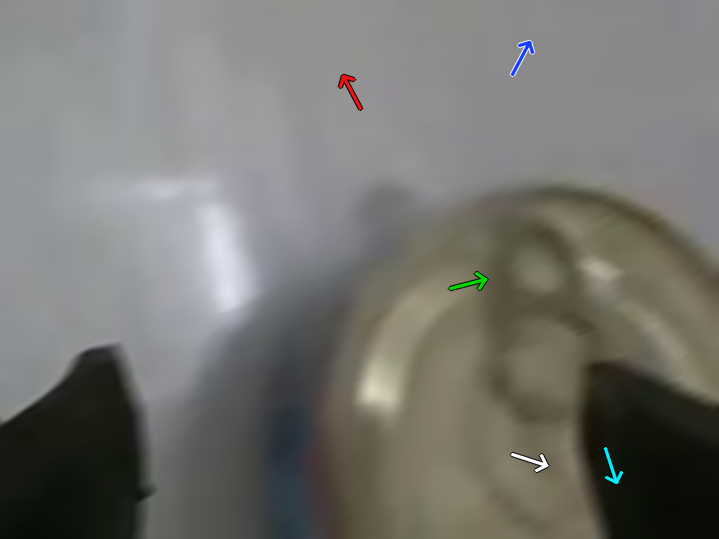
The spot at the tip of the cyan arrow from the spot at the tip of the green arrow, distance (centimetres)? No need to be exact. 6 centimeters
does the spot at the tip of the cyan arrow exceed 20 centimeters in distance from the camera no
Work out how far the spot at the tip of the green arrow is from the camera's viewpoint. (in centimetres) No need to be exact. 15 centimeters
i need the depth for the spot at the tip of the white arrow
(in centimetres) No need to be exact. 15 centimeters
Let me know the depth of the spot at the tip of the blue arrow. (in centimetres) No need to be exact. 22 centimeters
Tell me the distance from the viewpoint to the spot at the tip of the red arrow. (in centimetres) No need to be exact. 20 centimeters
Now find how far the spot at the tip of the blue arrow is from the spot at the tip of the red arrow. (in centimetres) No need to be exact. 5 centimeters
